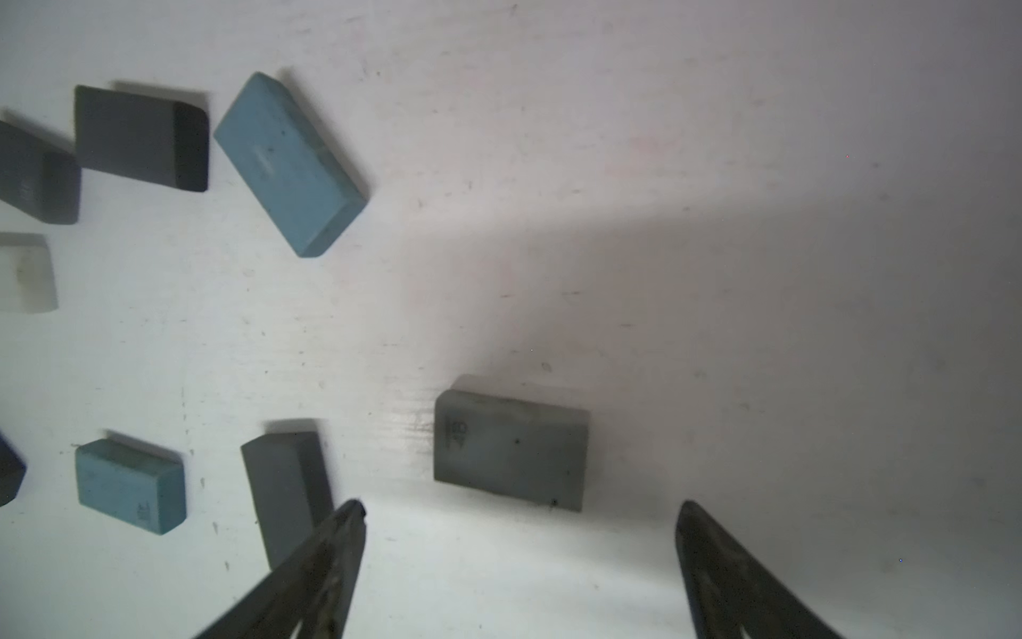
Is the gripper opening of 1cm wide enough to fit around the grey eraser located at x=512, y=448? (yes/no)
no
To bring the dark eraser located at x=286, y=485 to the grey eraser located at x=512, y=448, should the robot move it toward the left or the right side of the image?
right
